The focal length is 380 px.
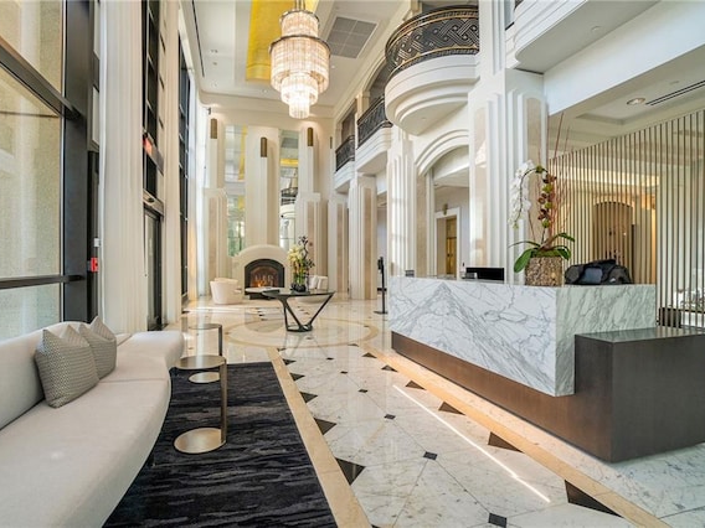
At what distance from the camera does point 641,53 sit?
13.5ft

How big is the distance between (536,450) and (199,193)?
39.0ft

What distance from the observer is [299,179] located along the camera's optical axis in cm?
1353

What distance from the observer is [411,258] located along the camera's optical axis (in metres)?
8.28

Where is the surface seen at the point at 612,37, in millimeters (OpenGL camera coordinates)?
(2902, 2534, -4360)

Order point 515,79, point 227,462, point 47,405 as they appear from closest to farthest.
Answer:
1. point 47,405
2. point 227,462
3. point 515,79

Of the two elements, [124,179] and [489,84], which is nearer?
[124,179]

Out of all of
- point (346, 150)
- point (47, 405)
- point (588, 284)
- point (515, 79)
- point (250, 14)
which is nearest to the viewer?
point (47, 405)

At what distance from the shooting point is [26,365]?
191 centimetres

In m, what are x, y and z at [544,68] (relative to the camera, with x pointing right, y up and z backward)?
(2.59, 2.65, -5.25)

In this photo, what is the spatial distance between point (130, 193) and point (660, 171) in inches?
238

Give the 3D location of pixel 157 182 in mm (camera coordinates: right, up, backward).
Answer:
(-3513, 1458, -6660)

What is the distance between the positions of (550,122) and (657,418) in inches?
175

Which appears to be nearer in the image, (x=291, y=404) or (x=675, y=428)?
(x=675, y=428)

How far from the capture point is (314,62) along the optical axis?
579 centimetres

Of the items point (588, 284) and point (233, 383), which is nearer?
point (588, 284)

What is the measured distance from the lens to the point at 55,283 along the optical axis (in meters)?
3.39

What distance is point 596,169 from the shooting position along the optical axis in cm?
507

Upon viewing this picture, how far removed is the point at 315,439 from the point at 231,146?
13.4m

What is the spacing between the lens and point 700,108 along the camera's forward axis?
17.8 feet

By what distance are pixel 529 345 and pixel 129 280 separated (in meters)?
4.04

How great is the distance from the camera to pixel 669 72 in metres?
4.11

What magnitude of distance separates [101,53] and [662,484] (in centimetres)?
591
